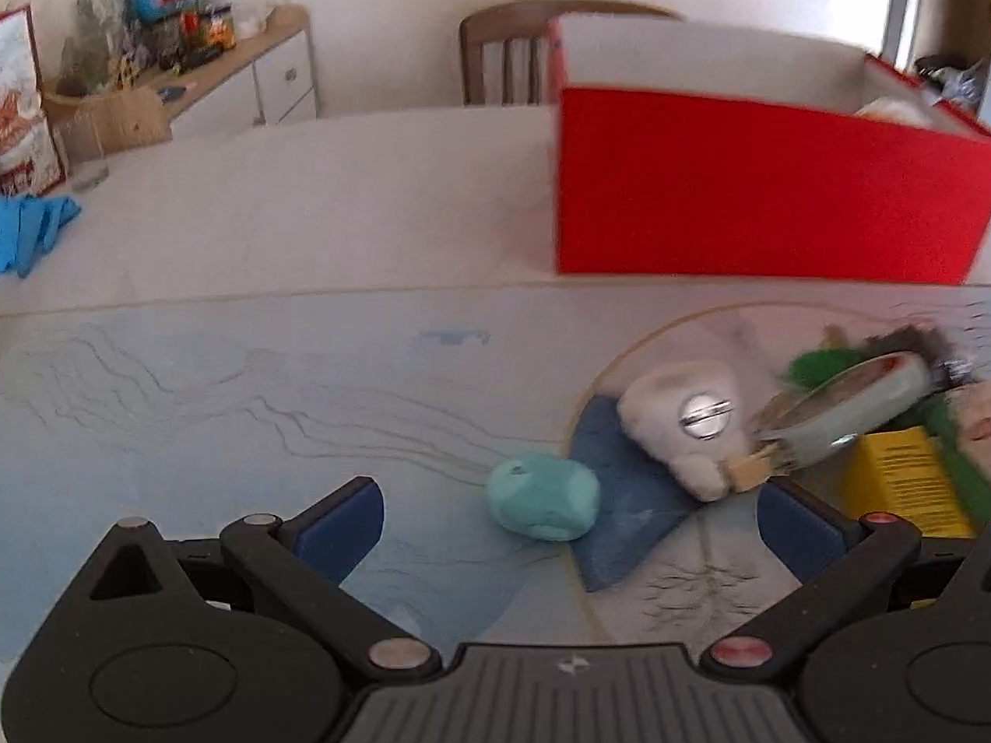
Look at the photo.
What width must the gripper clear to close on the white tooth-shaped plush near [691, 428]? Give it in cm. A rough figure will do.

5cm

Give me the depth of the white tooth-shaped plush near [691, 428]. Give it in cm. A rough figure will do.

21cm

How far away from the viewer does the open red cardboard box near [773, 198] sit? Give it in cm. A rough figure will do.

29cm

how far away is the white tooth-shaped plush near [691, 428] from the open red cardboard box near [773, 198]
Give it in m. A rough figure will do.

0.15m

